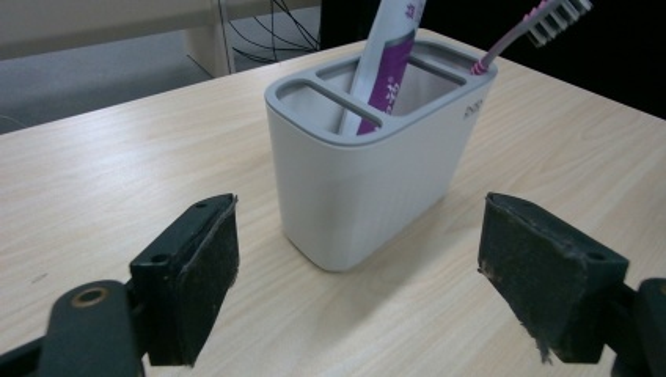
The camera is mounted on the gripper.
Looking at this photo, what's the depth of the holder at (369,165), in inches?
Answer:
~6.5in
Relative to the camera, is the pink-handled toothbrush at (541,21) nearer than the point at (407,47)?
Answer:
yes
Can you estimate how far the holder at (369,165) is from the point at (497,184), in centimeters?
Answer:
~19.9cm
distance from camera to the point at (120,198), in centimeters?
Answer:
~27.3cm
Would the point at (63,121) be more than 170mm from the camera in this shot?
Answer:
yes
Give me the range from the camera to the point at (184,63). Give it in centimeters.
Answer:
~188.9cm
